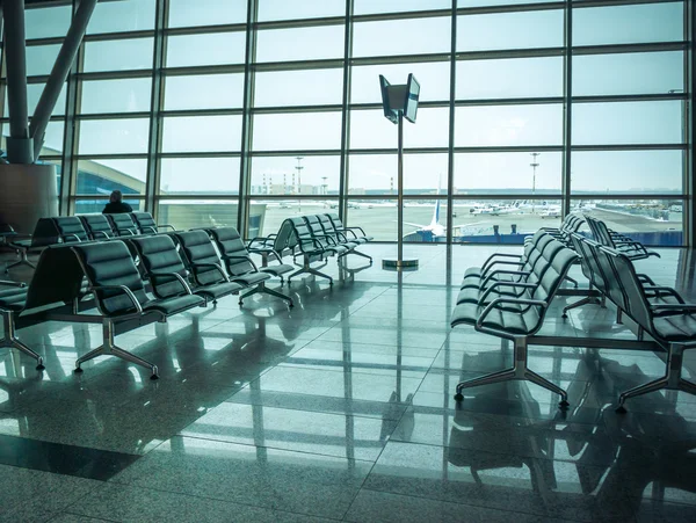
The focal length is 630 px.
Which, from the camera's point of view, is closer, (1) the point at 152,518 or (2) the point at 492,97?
(1) the point at 152,518

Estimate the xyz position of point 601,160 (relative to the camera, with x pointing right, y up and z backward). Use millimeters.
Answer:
(4534, 1805, -11219)

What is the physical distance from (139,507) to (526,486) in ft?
4.40

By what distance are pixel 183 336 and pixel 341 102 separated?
328 inches

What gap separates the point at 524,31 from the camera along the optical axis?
37.6 feet

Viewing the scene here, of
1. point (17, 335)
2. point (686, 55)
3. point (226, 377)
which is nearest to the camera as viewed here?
point (226, 377)

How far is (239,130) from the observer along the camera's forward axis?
12.5 metres

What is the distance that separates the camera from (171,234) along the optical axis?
505 centimetres

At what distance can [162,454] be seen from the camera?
2.51m

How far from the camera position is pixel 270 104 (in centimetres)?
1238

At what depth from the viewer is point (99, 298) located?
371 cm

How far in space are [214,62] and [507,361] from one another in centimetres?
1054

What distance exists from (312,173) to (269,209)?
1.17 m

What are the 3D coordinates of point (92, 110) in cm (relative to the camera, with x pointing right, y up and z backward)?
(-538, 317, -1318)

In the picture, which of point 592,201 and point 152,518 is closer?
point 152,518

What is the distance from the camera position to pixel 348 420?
9.51 feet

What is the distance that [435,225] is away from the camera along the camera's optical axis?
12.1 meters

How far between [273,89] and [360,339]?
8987 mm

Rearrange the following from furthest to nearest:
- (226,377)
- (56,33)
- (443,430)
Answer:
(56,33) → (226,377) → (443,430)

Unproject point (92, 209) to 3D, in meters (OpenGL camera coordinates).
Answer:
(-5.52, 1.13, -13.52)

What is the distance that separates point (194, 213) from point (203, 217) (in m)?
0.21

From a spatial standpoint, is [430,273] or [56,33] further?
[56,33]

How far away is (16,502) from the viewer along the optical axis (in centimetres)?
209
